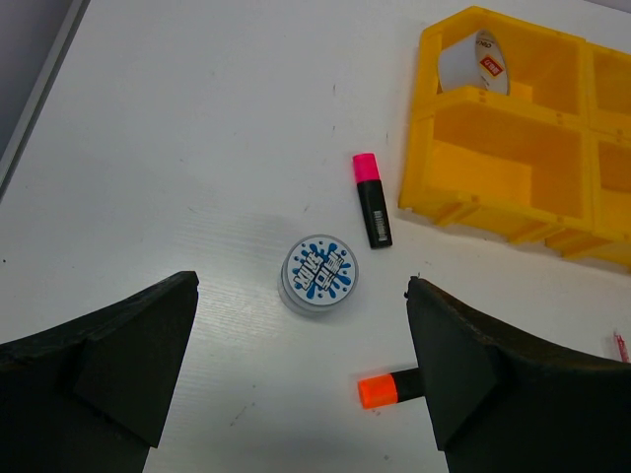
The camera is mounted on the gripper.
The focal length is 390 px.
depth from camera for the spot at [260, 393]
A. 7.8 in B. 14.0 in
B
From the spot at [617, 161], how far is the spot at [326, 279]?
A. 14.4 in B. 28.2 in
A
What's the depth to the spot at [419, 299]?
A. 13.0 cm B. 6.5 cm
A
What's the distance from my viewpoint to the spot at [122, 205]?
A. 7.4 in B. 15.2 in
B
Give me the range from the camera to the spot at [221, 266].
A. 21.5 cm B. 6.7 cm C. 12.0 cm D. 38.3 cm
D
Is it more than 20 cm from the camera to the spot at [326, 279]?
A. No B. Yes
B
